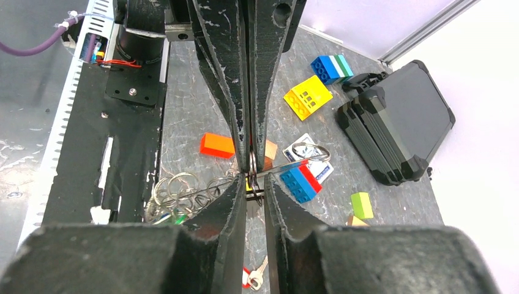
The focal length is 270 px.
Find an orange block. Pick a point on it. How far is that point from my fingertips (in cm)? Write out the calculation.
Where the fingertips would meet: pixel (255, 177), depth ≈ 15.0 cm
Orange block: pixel (216, 146), depth ≈ 40.6 cm
Forward = object depth - fingertip depth = 40.6 - 15.0 = 25.6 cm
Right of the fingertips ≈ -6.2 cm
Down from the fingertips ≈ -1.9 cm
Distance = sqrt(forward^2 + right^2 + down^2) = sqrt(25.6^2 + (-6.2)^2 + (-1.9)^2) = 26.4 cm
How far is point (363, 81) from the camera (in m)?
0.68
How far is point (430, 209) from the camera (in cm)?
66.4
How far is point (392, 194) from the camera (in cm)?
61.2
